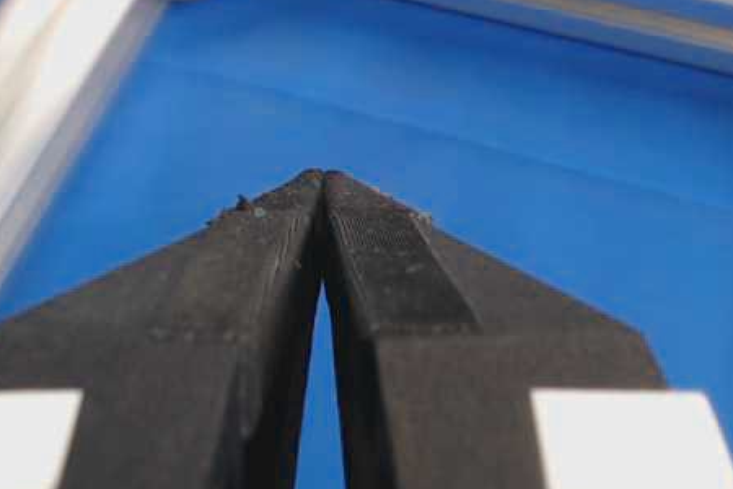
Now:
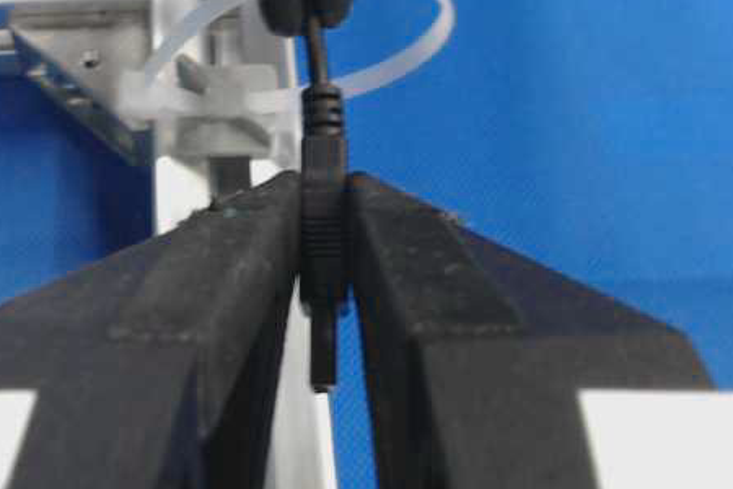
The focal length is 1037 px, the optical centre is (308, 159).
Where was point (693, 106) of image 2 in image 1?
out of view
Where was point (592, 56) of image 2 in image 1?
out of view
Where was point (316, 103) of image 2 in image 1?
out of view
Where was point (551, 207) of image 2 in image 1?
out of view
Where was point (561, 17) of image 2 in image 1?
out of view
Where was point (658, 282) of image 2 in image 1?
out of view
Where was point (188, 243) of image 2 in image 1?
on the gripper
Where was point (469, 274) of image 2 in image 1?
on the gripper
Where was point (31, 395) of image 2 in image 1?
on the gripper
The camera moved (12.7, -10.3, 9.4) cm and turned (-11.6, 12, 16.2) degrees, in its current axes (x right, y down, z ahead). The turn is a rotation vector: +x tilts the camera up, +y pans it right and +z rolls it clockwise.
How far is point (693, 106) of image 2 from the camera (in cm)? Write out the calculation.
Match in image 1: out of view, so can't triangulate
Estimated depth ~ 24.9 cm
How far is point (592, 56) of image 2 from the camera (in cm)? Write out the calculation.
Match in image 1: out of view, so can't triangulate
Estimated depth ~ 25.5 cm
